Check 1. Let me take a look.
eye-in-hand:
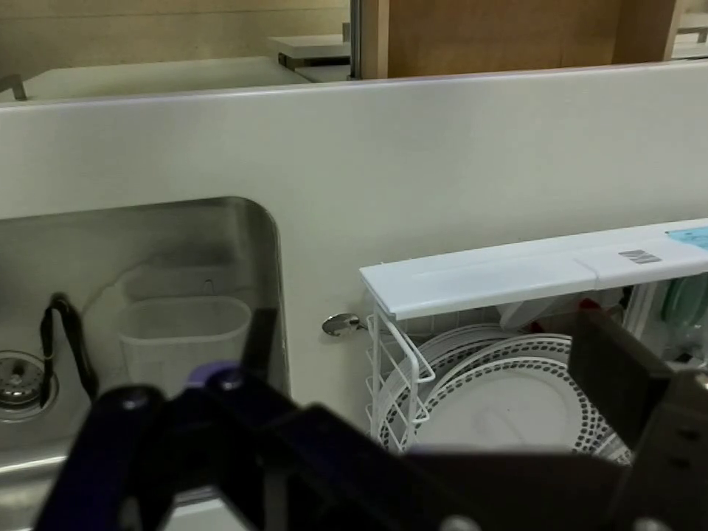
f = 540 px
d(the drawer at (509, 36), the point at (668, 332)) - 457 mm
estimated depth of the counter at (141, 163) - 512 mm
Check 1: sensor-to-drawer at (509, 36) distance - 729 mm
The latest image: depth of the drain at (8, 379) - 724 mm
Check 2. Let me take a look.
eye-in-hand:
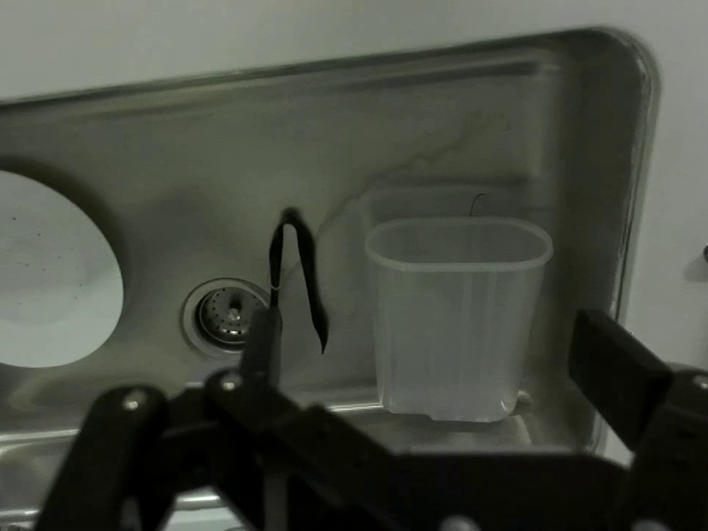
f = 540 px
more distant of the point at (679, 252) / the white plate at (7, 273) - the white plate at (7, 273)
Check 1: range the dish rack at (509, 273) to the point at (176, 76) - 824 mm
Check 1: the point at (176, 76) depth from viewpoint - 1077 mm
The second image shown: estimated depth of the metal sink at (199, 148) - 517 mm
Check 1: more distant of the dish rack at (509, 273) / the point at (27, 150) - the dish rack at (509, 273)
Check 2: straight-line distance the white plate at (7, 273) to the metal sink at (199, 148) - 254 mm
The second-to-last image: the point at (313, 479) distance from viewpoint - 84 mm
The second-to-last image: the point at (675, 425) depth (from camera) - 96 mm
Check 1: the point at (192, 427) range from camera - 109 mm
